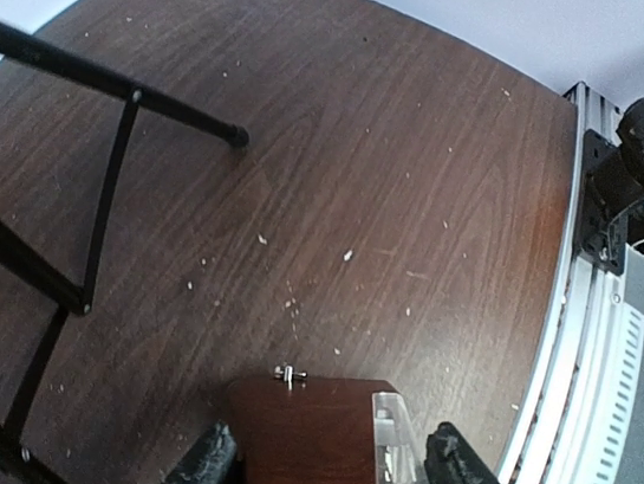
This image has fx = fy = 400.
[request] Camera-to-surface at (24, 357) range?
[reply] 24.3 cm
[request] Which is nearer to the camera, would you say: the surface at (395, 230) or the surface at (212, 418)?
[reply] the surface at (212, 418)
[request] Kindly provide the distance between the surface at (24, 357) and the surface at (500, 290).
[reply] 39.7 cm
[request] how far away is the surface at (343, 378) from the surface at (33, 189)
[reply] 32.1 cm
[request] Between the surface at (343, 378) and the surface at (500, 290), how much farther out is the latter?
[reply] 4.9 cm
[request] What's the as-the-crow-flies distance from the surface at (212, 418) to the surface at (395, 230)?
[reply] 20.6 cm
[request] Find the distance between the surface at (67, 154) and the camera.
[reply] 32.4 cm
